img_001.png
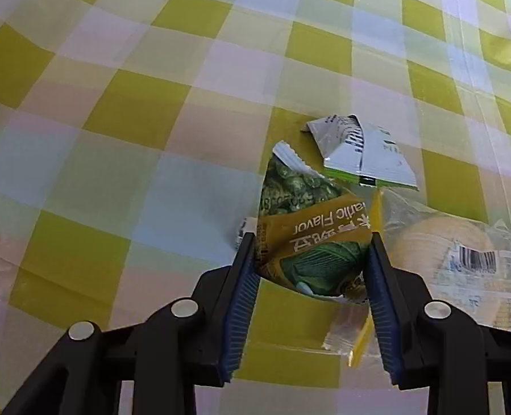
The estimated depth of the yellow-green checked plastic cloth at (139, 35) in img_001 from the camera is 9.3 inches.
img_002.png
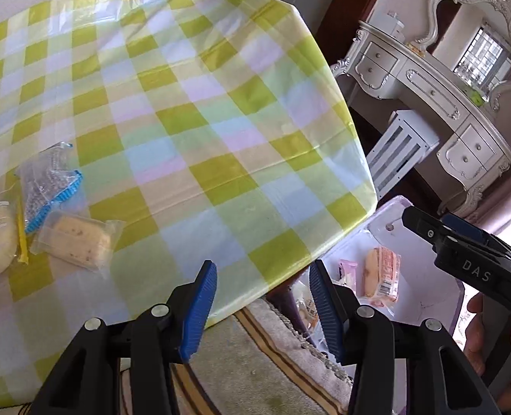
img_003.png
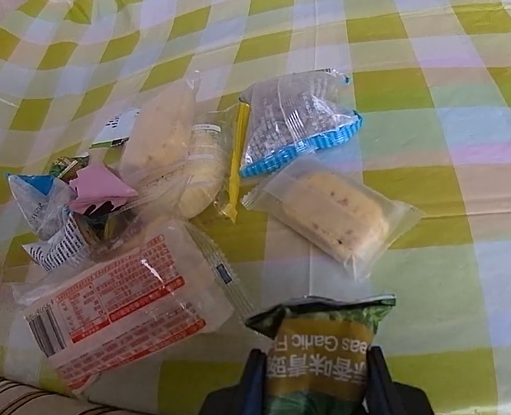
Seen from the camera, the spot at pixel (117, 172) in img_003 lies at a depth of 7.8 inches.
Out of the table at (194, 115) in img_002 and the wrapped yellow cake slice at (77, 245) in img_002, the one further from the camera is the table.
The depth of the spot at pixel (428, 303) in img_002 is 14.3 inches.
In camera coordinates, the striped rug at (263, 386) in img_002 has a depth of 4.7 inches.
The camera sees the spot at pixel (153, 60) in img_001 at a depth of 8.9 inches.
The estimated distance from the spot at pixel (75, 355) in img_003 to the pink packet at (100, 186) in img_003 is 3.5 inches.
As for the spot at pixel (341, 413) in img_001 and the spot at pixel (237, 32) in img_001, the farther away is the spot at pixel (237, 32) in img_001.
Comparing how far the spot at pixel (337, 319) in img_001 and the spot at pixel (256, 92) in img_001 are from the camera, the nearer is the spot at pixel (337, 319) in img_001.
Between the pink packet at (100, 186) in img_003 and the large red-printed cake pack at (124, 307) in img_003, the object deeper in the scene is the pink packet.
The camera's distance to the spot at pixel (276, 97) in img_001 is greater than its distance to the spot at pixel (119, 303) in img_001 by 2.9 inches.
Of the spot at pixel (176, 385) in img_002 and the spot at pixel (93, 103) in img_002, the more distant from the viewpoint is the spot at pixel (93, 103) in img_002.
